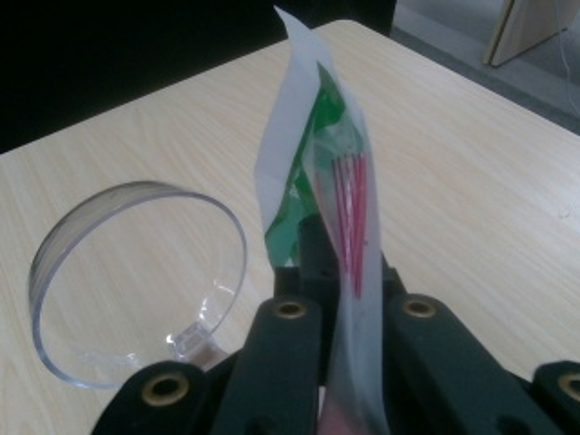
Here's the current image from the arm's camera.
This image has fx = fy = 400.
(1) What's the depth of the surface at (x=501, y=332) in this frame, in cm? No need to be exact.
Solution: approximately 27 cm
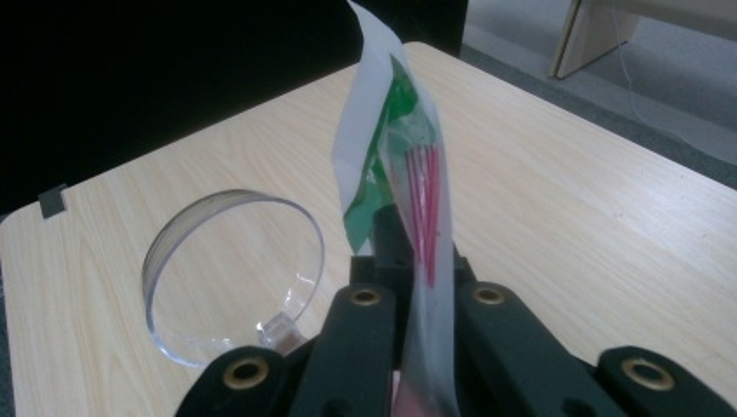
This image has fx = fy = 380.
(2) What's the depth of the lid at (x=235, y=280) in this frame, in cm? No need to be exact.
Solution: approximately 33 cm
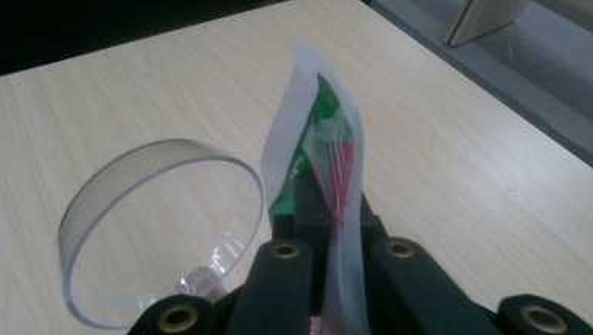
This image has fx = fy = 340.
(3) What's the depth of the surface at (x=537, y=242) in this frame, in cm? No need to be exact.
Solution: approximately 31 cm
